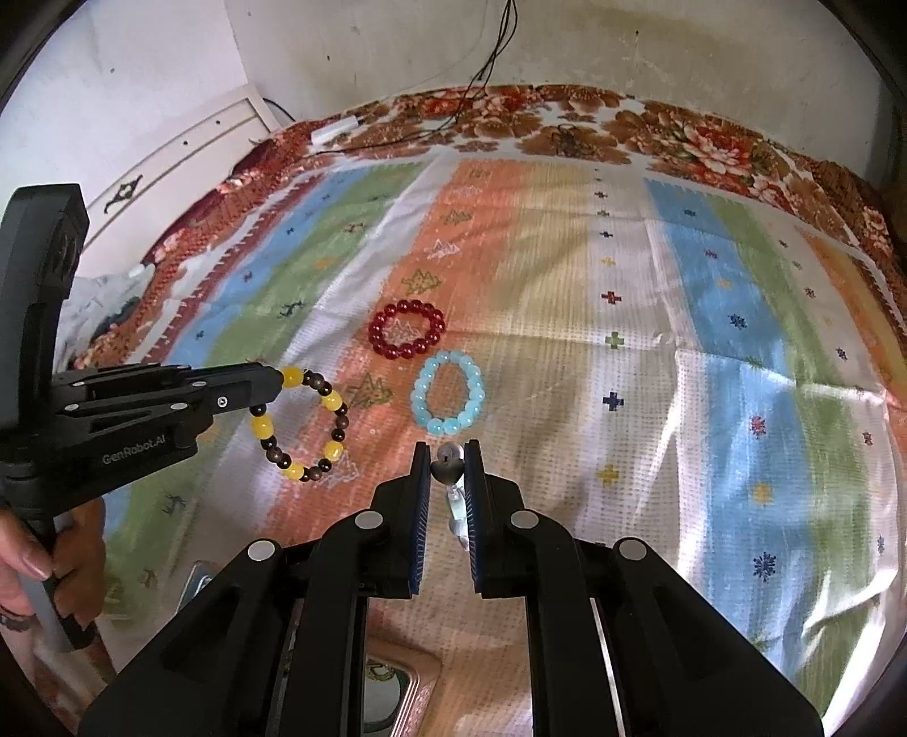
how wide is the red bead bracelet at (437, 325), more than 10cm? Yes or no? No.
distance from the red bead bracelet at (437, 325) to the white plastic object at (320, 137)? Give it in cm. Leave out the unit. 84.7
